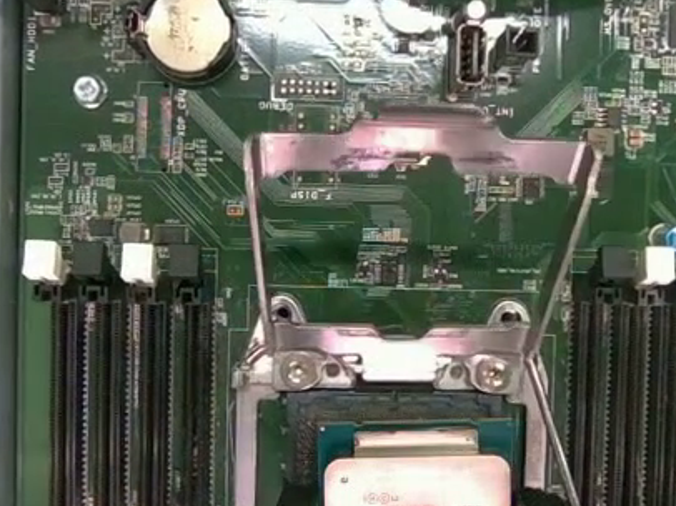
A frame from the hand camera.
(1) Depth to point [145, 310], please. [cm] Format: JSON
Solution: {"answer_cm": 15.8}
(2) the depth at point [318, 302] in cm? Format: JSON
Solution: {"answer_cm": 16.2}
(3) Estimate the camera's range to point [531, 273]. [cm] Format: JSON
Solution: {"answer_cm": 16.2}
(4) camera to point [533, 70] distance pls
[cm] Format: JSON
Solution: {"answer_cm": 16.1}
(5) Depth reading at point [190, 140] in cm? Format: JSON
Solution: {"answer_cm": 16.2}
(6) how about point [343, 243], is it farther than 30cm from the camera
Format: JSON
Solution: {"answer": false}
(7) does the camera sit more than 30cm from point [500, 247]
Format: JSON
Solution: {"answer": false}
(8) Please compute the straight-line distance between point [145, 310] and point [190, 140]. [cm] Format: JSON
Solution: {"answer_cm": 4.2}
